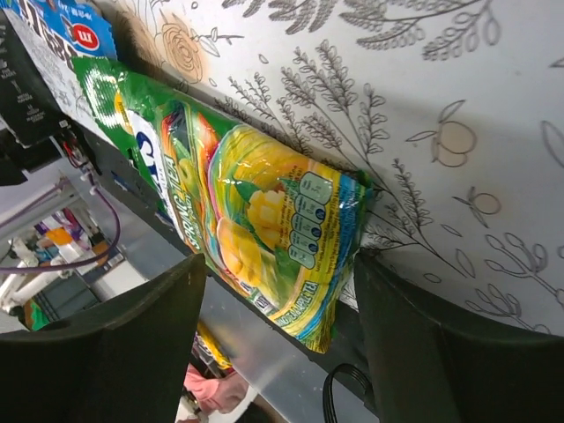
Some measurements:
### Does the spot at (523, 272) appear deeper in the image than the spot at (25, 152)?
no

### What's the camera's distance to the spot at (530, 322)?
Relative to the camera, the spot at (530, 322) sits at a depth of 10.6 cm.

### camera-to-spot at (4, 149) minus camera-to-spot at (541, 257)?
The spot at (4, 149) is farther from the camera than the spot at (541, 257) by 32.7 cm.

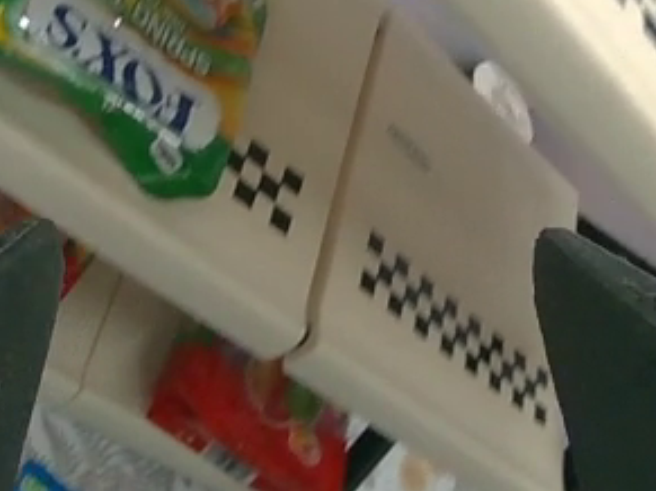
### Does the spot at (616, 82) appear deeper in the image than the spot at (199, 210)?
no

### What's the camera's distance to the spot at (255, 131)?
Relative to the camera, the spot at (255, 131) sits at a depth of 43.6 cm.

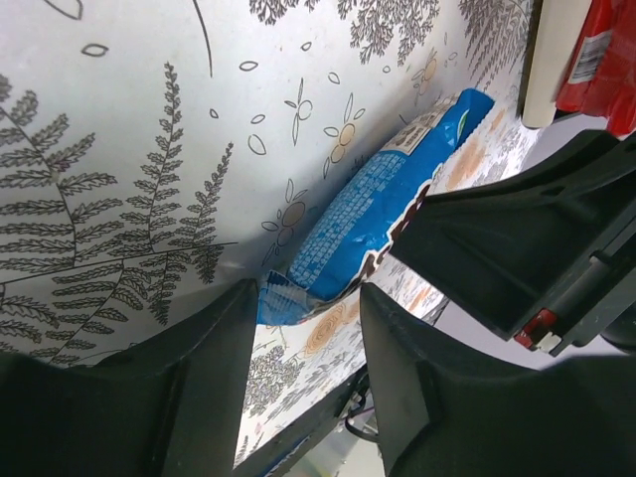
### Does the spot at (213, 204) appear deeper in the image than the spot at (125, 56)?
yes

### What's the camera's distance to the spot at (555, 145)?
Relative to the camera, the spot at (555, 145) sits at a depth of 62.2 cm.

